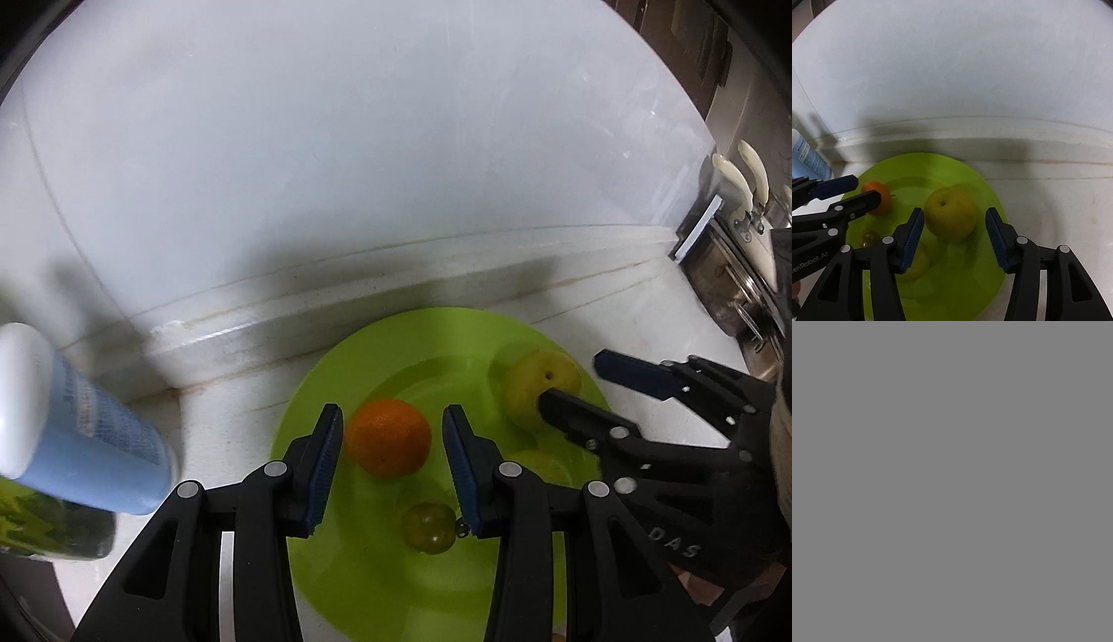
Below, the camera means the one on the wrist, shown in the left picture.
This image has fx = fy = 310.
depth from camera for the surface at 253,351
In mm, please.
173 mm or so.

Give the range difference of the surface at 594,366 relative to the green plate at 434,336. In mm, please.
-42 mm, approximately.

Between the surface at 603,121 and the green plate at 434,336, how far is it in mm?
About 197 mm.

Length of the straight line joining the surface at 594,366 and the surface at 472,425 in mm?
They're about 84 mm apart.

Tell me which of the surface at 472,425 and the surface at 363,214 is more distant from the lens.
That would be the surface at 472,425.

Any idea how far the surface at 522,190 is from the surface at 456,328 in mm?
Around 103 mm, point to point.

